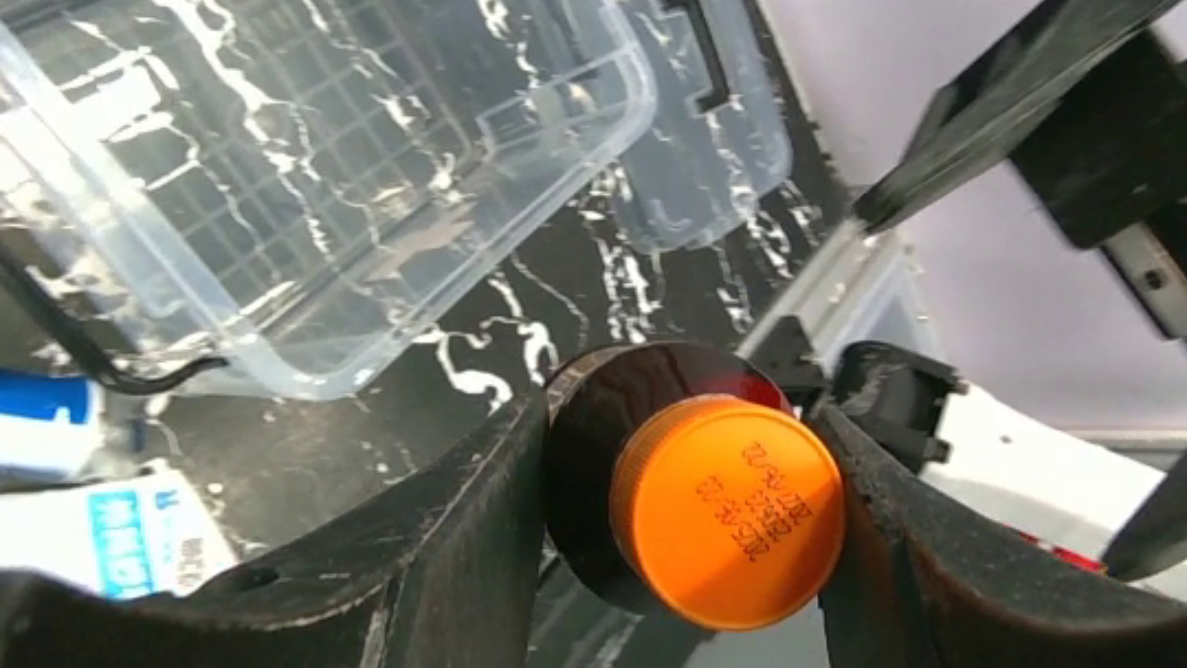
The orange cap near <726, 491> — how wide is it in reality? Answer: Probably around 30 millimetres.
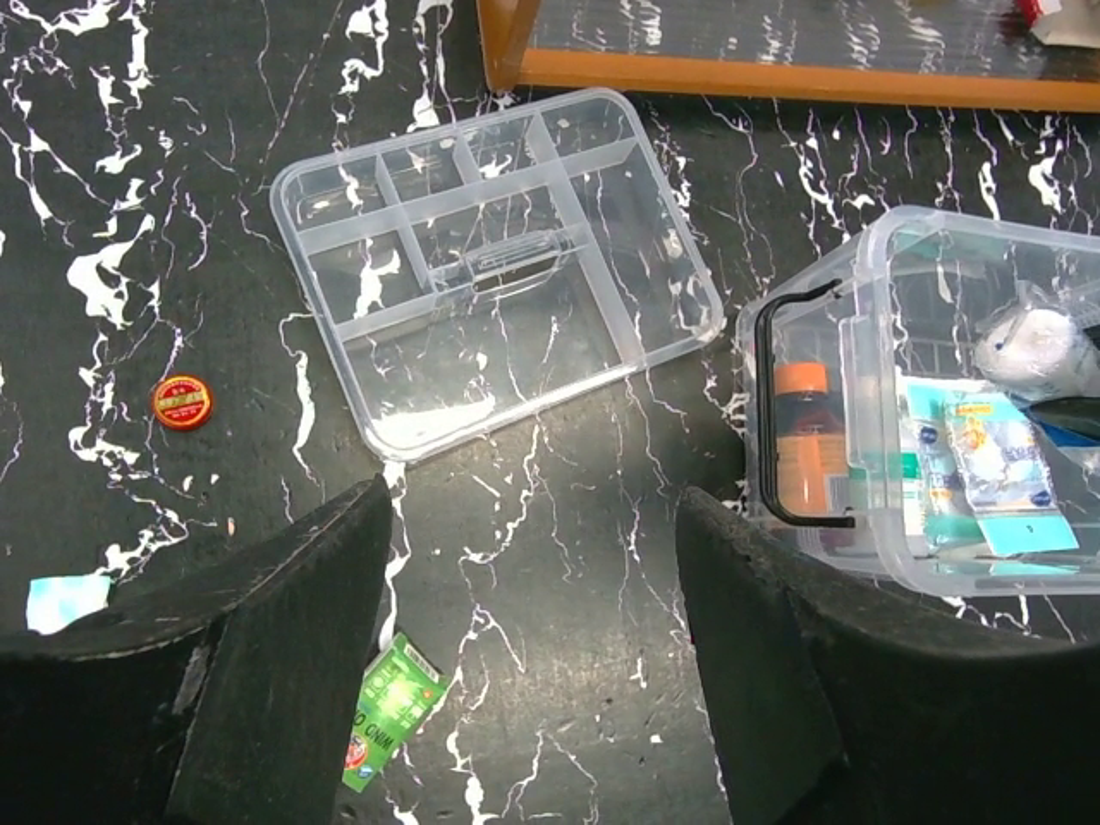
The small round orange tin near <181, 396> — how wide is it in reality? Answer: Probably around 26 millimetres.
